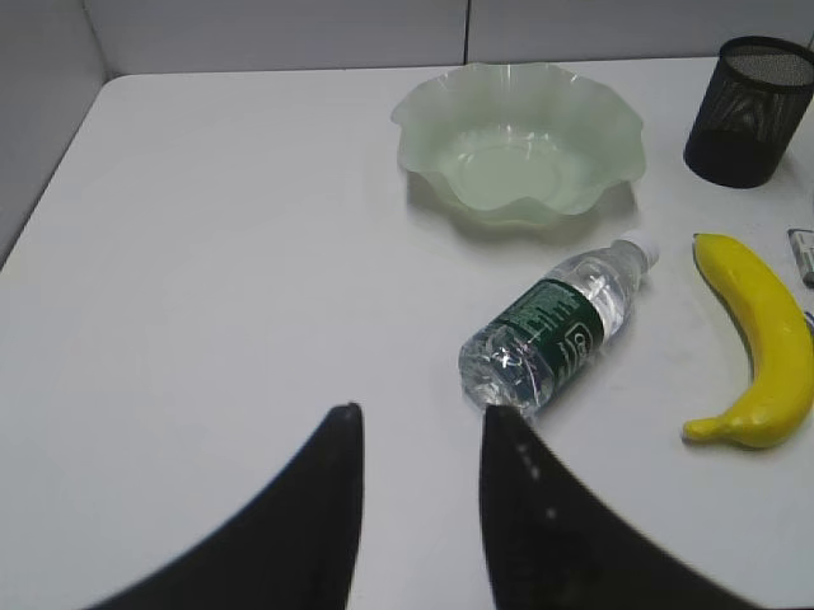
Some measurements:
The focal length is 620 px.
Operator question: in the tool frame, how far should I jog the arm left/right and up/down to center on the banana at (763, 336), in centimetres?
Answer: Move the gripper 22.4 cm right and 10.3 cm down.
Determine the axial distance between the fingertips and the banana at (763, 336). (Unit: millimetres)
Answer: 267 mm.
